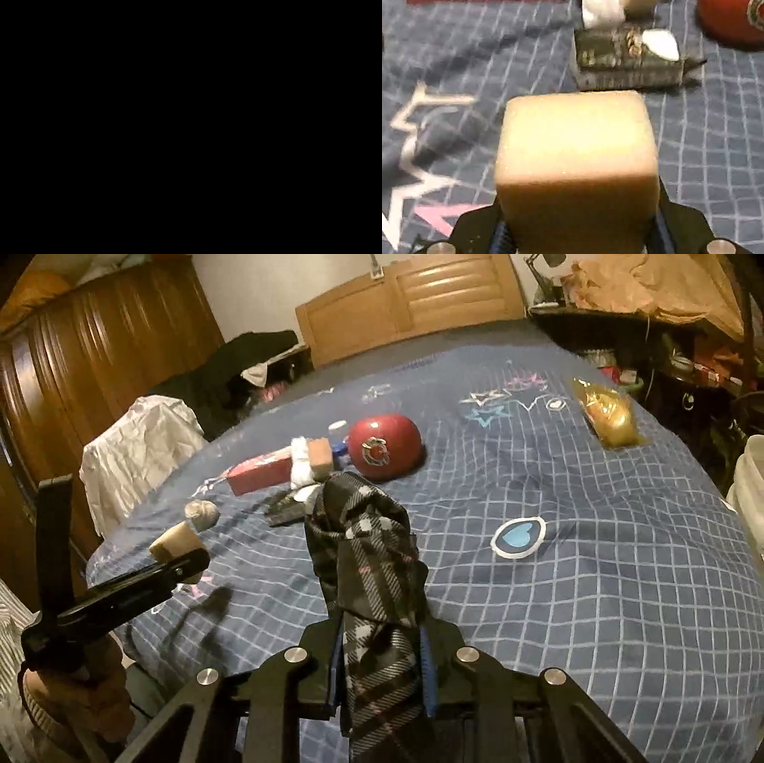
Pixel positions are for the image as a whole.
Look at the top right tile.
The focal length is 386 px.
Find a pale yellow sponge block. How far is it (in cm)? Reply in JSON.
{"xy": [576, 175], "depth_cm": 8.9}
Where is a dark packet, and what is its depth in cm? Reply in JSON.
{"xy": [629, 57], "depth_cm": 22.4}
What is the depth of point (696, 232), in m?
0.086
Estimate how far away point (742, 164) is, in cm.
19.4
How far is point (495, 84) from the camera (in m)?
0.225
